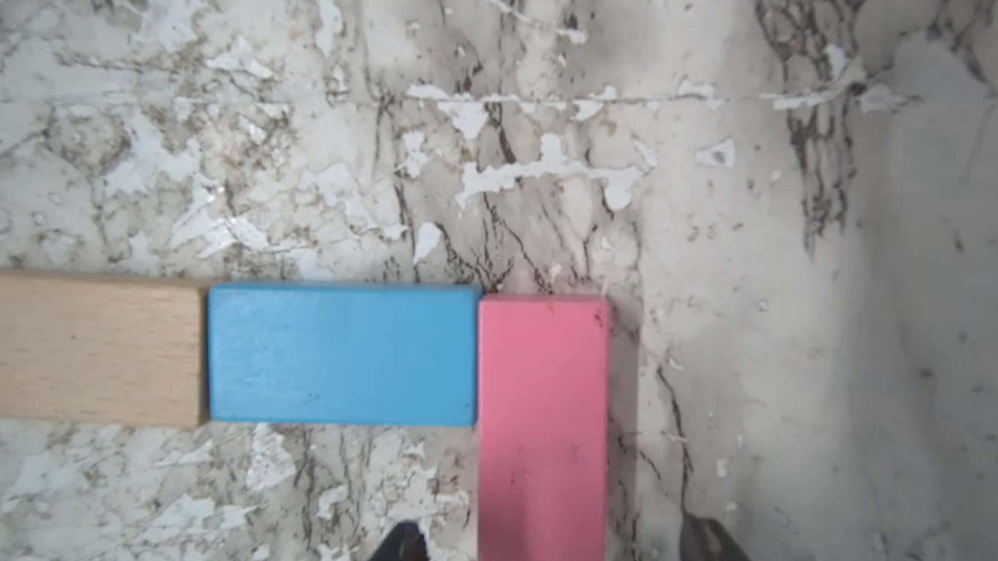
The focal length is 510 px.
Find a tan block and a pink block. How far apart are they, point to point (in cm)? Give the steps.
Tan block: pixel (39, 345), depth ≈ 10.8 cm
Pink block: pixel (541, 335), depth ≈ 11.0 cm
Gap in the image plane ≈ 10.7 cm
Depth gap = 11.0 - 10.8 = 0.2 cm
Distance = √(gap in the image plane² + depth gap²) = √(10.7² + 0.2²) = 10.7 cm
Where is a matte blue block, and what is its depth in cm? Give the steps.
Position in the image: (318, 351)
Opposite edges: (208, 351), (475, 356)
Size in pixels = √((475 - 208)² + (356 - 351)²) = 267 px
Actual size ≈ 5.8 cm
Depth = focal length · actual size / size in pixels = 510 · 5.8 / 267 = 11.1 cm
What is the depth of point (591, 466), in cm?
11.2
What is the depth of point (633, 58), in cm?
12.3
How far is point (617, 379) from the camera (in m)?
0.127
